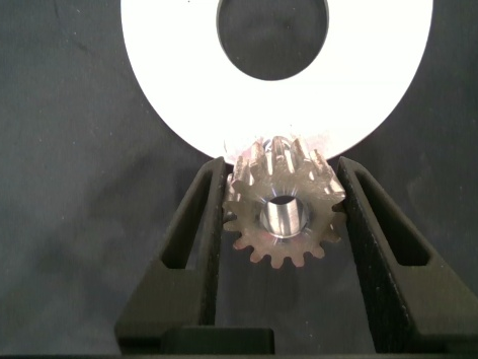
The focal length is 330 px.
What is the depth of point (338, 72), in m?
0.15
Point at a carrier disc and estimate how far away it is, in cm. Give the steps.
Position in the image: (275, 75)
Edges: (138, 81), (410, 81)
Size in the image = 410 - 138 = 272 px
Actual size ≈ 12.6 cm
Distance = focal length × actual size / size in the image = 330 × 12.6 / 272 = 15.3 cm
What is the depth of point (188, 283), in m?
0.07
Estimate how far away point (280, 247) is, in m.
0.11
